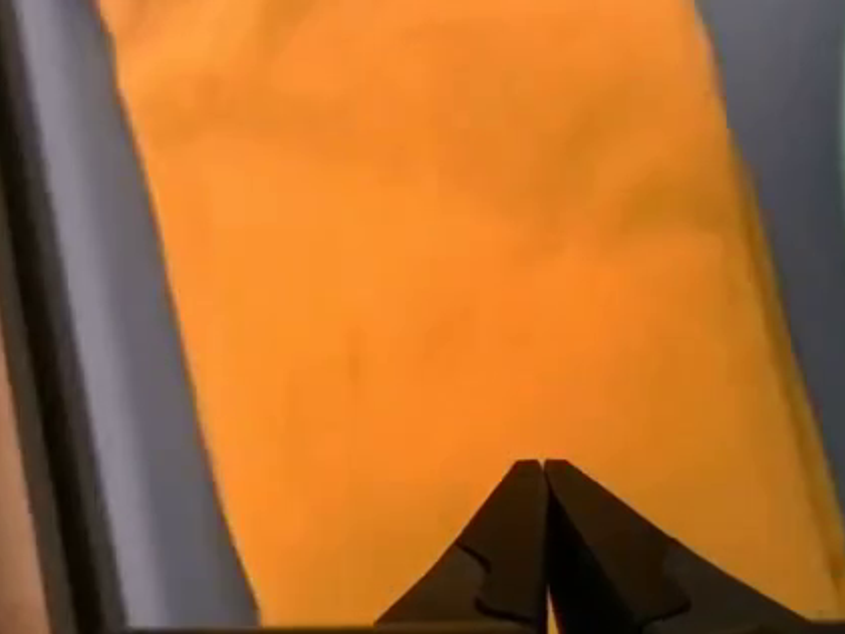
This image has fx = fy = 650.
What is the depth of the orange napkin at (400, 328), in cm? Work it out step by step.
Actual span ≈ 11.9 cm
Endpoints: (192, 379), (762, 240)
Span in pixels = sqrt((762 - 192)^2 + (379 - 240)^2) = 587 px
Distance from the camera = focal length * actual span / span in pixels = 650 * 11.9 / 587 = 13.2 cm
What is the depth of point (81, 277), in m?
0.133
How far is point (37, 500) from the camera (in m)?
0.132
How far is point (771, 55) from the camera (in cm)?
12.9
